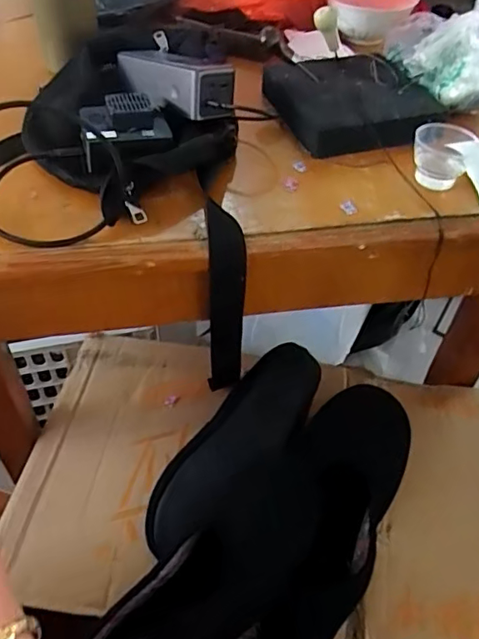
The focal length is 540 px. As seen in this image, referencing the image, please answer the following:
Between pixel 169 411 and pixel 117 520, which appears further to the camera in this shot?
pixel 169 411

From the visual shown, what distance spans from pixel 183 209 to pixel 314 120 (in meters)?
0.179

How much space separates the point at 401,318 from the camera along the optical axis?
1052 mm

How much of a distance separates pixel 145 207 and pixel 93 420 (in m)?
0.296

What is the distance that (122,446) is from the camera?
625mm

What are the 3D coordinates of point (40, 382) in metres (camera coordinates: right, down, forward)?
(-0.295, 0.091, 0.813)

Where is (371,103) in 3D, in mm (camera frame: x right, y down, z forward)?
(134, -218, 528)

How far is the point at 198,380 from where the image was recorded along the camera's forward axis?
67.3 cm

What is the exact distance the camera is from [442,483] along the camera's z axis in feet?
1.906

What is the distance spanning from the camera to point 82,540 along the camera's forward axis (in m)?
0.565

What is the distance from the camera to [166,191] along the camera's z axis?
46.3 centimetres

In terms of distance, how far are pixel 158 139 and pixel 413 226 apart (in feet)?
0.778

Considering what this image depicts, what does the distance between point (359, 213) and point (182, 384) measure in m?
0.319

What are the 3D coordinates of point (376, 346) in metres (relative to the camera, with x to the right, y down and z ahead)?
(0.264, 0.050, 1.058)

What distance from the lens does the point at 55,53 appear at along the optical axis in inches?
25.94

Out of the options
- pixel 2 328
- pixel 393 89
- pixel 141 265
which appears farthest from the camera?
pixel 393 89

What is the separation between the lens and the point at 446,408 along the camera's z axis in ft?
2.183

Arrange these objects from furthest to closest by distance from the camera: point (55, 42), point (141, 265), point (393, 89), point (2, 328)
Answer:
point (55, 42)
point (393, 89)
point (2, 328)
point (141, 265)

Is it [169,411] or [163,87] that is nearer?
[163,87]

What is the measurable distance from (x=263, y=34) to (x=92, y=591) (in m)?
0.567

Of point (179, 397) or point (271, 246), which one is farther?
point (179, 397)

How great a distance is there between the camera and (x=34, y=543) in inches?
21.92

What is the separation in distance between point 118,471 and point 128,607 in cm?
14.3
